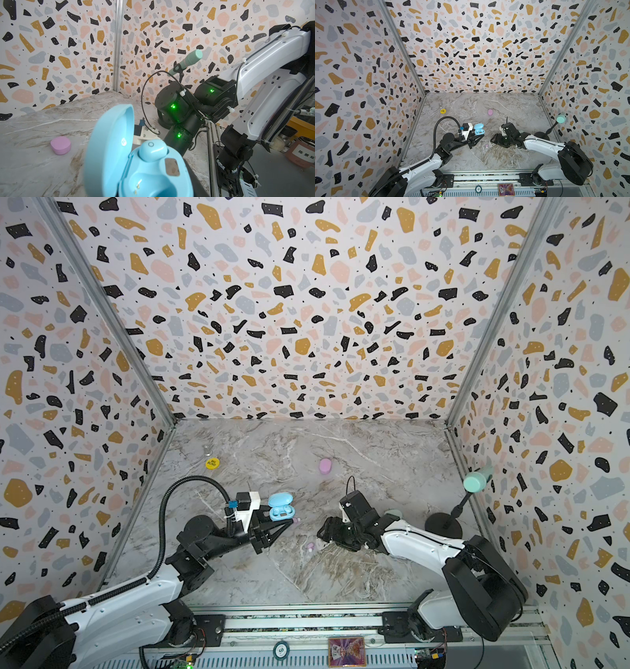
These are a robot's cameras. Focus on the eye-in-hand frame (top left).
When the point at (244,140) and the point at (140,13) are compared by camera distance, the farther is the point at (140,13).
The distance from the camera to the point at (42,65) is 45.8 centimeters.
In this image, the depth of the point at (181,26) is roughly 62.9 centimeters.
Between the point at (153,123) and the point at (146,92), the one closer to the camera is the point at (153,123).
From the look of it, the point at (39,24) is 41.4 centimeters from the camera.
